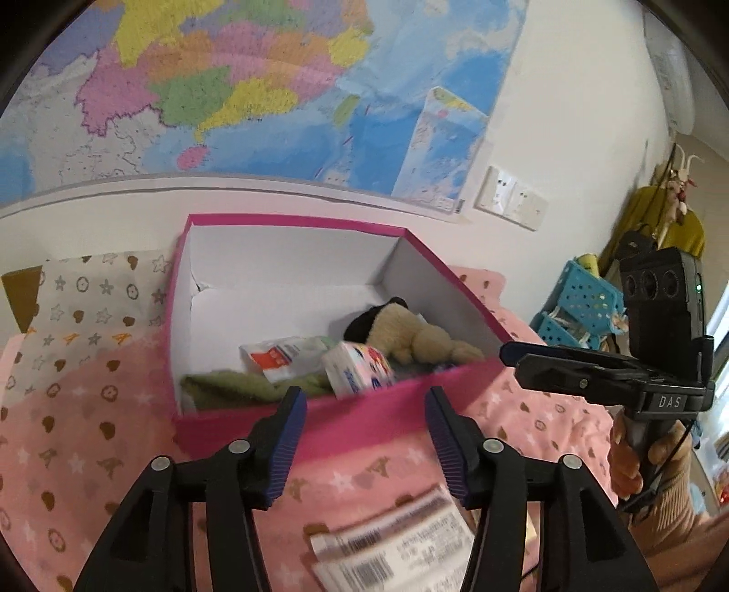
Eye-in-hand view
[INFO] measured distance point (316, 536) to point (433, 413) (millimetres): 141
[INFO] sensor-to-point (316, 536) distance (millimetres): 152
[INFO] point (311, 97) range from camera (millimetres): 241
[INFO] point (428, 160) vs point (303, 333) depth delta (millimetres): 47
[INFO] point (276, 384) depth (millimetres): 203
